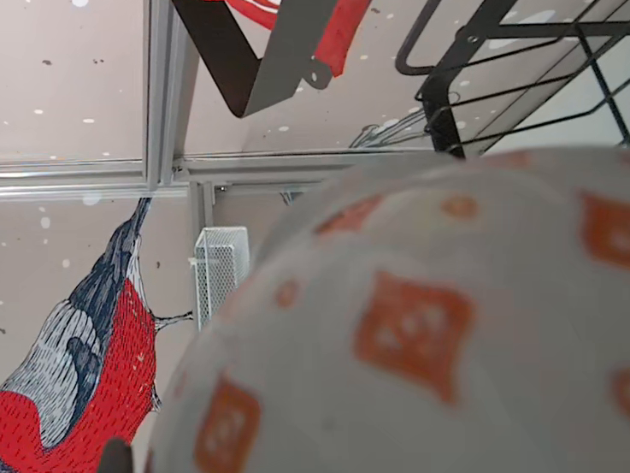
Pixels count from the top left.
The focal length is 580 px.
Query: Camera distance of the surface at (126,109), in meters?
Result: The depth is 0.638 m.
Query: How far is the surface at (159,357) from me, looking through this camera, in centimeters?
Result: About 73.3 cm from the camera.
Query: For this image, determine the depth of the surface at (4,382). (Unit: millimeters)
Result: Its depth is about 670 mm.
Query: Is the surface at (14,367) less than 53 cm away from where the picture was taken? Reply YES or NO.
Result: NO.
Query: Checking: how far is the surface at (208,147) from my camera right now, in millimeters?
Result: 767 mm, roughly.
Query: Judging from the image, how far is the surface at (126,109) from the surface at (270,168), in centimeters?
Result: ~23.8 cm
